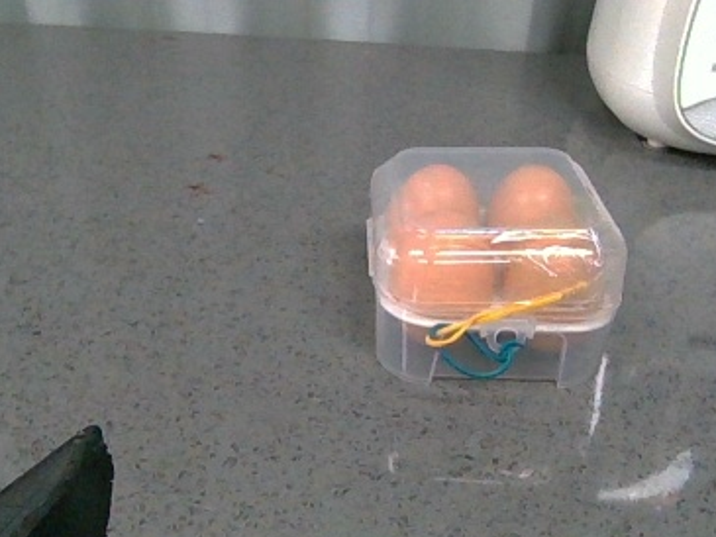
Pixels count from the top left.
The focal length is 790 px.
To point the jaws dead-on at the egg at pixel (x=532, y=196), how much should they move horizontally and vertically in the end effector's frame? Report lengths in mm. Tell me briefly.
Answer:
The gripper should go 67mm to the right and 66mm down.
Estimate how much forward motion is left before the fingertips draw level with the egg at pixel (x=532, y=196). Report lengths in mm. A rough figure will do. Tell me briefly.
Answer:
Around 241mm to go.
